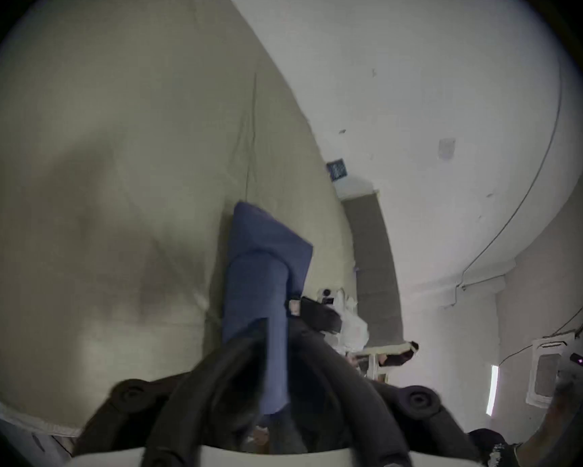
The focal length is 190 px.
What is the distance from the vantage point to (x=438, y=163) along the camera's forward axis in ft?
3.89

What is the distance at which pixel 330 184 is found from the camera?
118.0 cm

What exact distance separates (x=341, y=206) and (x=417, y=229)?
1344 mm

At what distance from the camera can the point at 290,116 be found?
0.62 meters

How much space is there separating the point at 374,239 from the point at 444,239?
1.91 m

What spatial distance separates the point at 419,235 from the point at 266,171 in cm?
249.0

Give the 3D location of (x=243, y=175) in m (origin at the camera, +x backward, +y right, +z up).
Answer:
(-0.252, -0.066, 0.081)

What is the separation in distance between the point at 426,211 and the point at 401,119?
3.866ft

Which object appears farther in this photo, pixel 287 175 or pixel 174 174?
pixel 287 175

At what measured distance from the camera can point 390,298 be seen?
1024 mm

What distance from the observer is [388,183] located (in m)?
1.46

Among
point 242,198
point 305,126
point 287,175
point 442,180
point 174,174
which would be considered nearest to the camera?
point 174,174

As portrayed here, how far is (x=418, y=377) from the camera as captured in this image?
3377 millimetres

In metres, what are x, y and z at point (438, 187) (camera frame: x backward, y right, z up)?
(-1.410, 1.365, 0.436)

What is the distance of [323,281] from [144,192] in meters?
0.52

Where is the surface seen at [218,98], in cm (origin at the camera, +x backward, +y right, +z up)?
(-21.9, -10.2, 19.6)

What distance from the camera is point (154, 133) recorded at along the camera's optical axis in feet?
0.41

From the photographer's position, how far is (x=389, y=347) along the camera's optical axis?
2.934ft

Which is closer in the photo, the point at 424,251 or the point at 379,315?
the point at 379,315

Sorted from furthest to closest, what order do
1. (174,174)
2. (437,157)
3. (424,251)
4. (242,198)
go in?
(424,251), (437,157), (242,198), (174,174)

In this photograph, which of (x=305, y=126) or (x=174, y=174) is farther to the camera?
(x=305, y=126)

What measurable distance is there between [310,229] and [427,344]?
18.975ft

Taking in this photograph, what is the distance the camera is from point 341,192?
156.3cm
